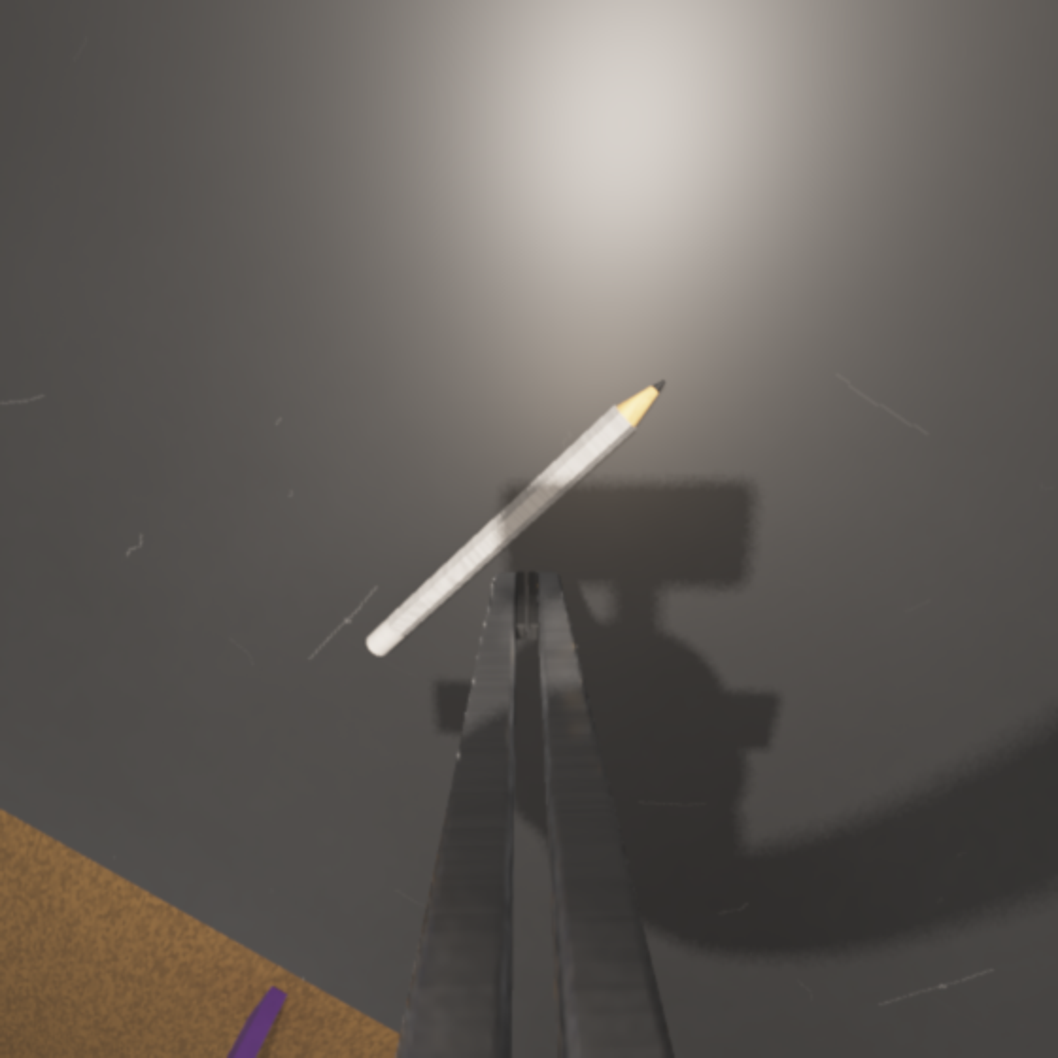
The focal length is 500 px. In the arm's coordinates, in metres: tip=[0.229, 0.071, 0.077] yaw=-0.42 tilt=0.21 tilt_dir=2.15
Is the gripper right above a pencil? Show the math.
Pencil: pixel (516, 518)
Where the gripper would land: (542, 536)
Error right in the picture ≈ -0.007 m
Error up in the picture ≈ 0.008 m
Picture right, in the arm's axes = (cos(yaw), sin(yaw)) = (cos(-0.42), sin(-0.42)) = (0.913, -0.408)
Picture up, in the arm's axes = (-sin(yaw), cos(yaw)) = (0.408, 0.913)
Move = error right × picture right + error up × picture up = -0.007 × (0.913, -0.408) + 0.008 × (0.408, 0.913) = (-0.003, 0.010) m
New position = tip + move = (0.229, 0.071) + (-0.003, 0.010) = (0.226, 0.081) m
Length of the move = √((-0.003)² + 0.010²) = 0.010 m
Lined up (within 0.02 m)? 0.010 < 0.02, so yes
